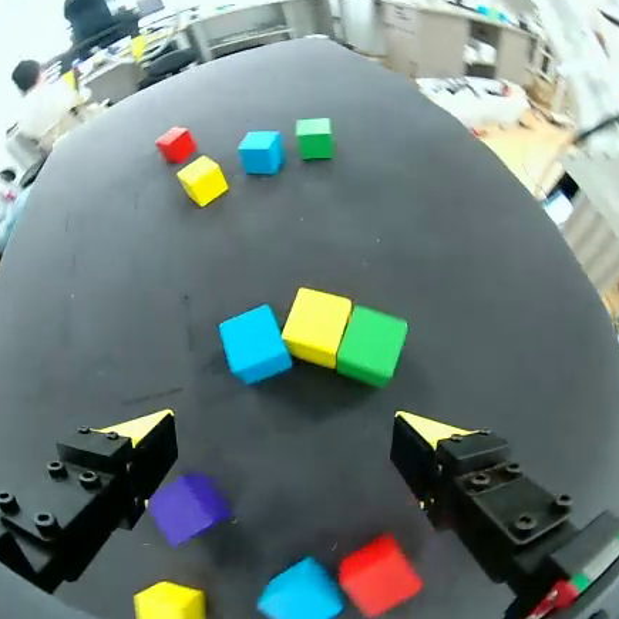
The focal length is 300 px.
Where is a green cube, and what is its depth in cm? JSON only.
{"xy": [372, 345], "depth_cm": 14.6}
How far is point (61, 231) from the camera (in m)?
0.298
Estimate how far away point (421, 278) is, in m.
0.189
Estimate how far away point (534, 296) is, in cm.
16.5
